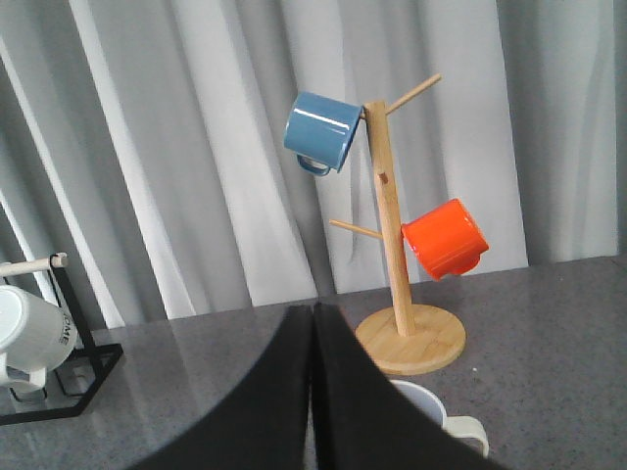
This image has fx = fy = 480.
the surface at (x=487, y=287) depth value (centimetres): 66.3
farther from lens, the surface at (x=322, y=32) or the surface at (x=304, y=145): surface at (x=322, y=32)
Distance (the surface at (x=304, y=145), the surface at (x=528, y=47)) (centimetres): 33.2
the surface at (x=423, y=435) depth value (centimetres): 6.3
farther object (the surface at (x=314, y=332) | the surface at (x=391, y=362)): surface at (x=391, y=362)
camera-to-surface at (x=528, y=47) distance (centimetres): 60.7
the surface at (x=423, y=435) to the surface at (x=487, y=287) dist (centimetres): 64.4
